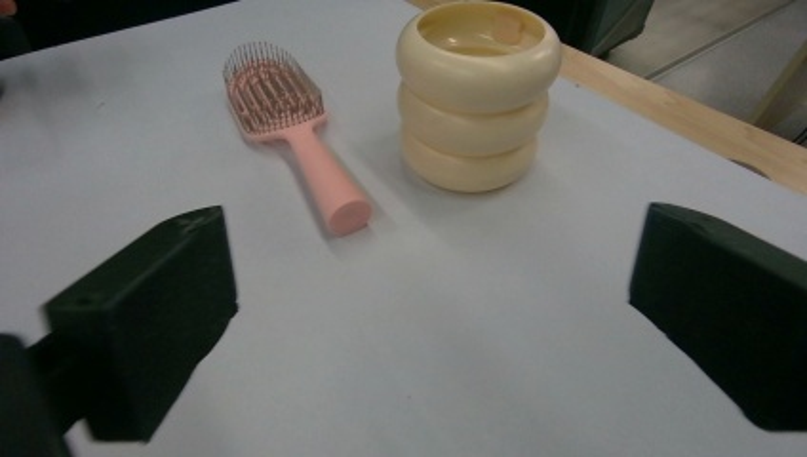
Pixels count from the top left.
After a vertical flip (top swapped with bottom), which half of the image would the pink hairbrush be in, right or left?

Left.

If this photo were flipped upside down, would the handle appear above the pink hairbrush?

Yes.

